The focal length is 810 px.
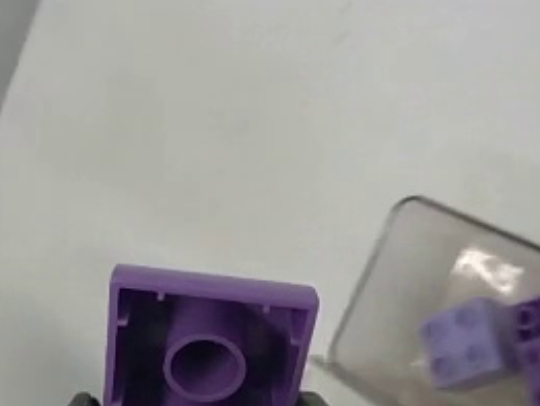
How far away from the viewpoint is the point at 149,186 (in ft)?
1.784

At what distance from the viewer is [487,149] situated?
0.378 meters

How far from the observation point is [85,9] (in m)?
0.652

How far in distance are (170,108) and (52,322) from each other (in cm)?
18.2

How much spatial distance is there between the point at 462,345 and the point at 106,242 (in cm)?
29.7

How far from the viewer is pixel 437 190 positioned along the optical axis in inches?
15.37

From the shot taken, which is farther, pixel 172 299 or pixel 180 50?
pixel 180 50

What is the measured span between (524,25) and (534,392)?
167mm

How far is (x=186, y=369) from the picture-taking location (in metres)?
0.138

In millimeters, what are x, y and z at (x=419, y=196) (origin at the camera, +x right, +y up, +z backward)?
(71, 2, -396)

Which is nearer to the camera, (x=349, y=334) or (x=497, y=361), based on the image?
(x=497, y=361)

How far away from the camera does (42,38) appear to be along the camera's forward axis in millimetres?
691

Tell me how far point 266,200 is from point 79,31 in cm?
27.5

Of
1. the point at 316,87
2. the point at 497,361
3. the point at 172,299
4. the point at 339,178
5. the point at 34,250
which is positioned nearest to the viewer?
the point at 172,299

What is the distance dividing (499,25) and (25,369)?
0.412m

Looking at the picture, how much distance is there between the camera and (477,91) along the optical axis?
0.390m

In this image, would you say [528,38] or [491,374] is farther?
[528,38]

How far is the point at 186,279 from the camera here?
0.133 metres

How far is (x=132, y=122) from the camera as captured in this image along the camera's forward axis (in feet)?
1.875

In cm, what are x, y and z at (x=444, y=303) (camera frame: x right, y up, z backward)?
(7.9, -4.7, -37.3)

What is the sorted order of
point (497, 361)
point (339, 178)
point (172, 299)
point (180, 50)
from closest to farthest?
point (172, 299) → point (497, 361) → point (339, 178) → point (180, 50)

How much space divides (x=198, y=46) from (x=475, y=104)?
216mm

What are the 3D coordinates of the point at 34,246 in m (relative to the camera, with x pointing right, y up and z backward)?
(-0.186, -0.034, -0.626)
